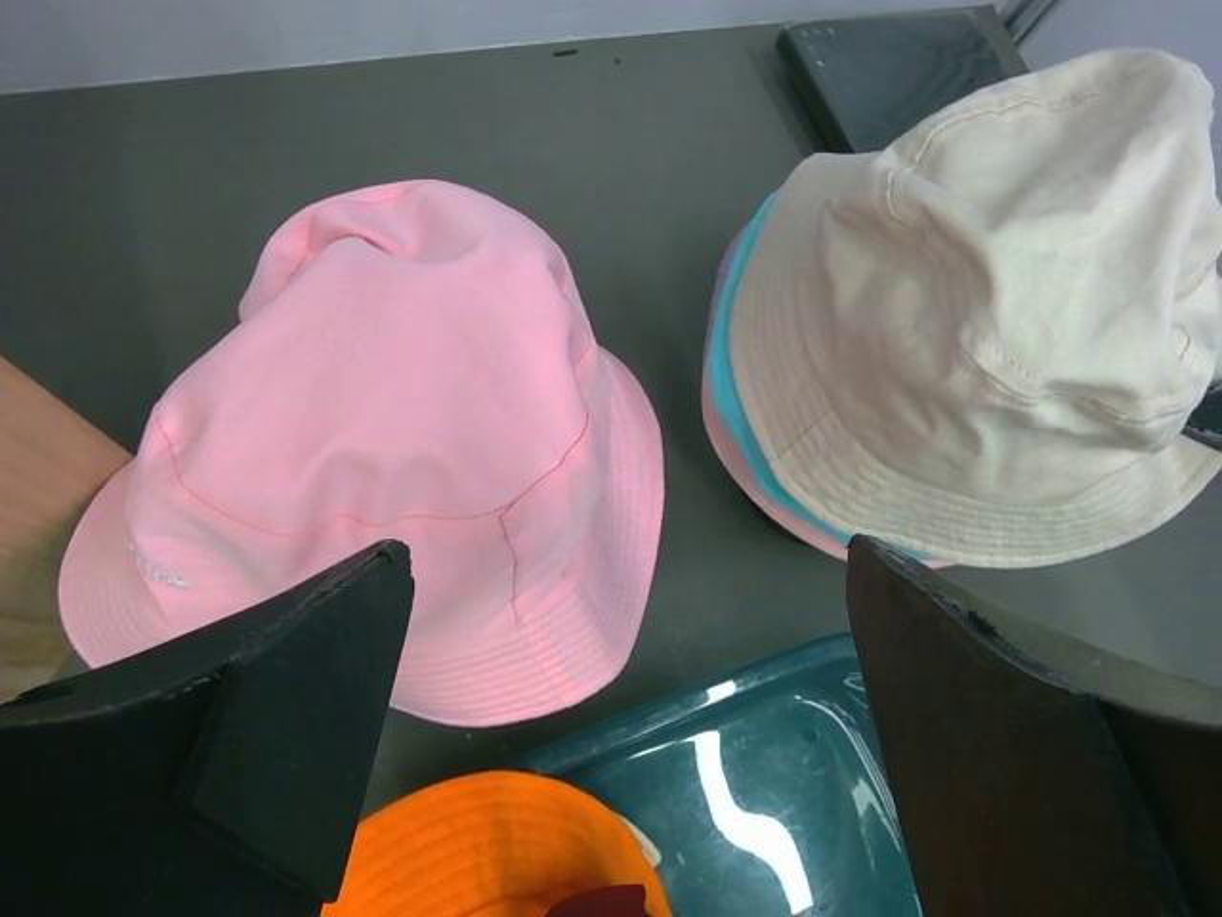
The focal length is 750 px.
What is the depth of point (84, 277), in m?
0.456
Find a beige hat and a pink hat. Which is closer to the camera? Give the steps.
Beige hat: pixel (978, 316), depth ~ 27.0 cm
Pink hat: pixel (409, 386), depth ~ 22.5 cm
Depths: 22.5 < 27.0
Answer: pink hat
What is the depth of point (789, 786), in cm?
45.5
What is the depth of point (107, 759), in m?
0.064
